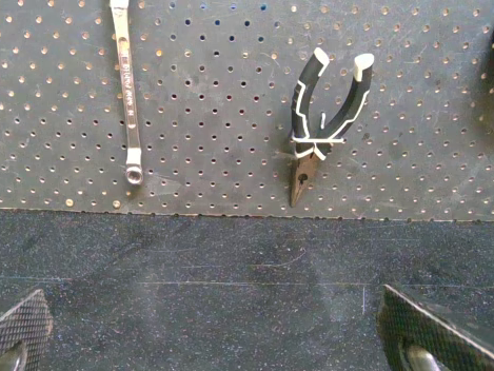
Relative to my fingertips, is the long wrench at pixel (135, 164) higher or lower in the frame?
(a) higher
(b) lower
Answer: (a)
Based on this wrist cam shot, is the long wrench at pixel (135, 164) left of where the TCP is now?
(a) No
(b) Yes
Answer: (b)
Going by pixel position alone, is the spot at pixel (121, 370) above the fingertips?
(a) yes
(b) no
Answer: (b)
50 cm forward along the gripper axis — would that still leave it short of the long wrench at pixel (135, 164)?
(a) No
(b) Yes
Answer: (a)
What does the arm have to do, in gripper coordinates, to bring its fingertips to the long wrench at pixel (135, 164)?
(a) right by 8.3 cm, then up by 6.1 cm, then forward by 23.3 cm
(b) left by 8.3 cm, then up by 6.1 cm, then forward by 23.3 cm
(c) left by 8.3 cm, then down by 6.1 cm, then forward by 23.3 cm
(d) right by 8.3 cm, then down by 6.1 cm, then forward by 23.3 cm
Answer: (c)
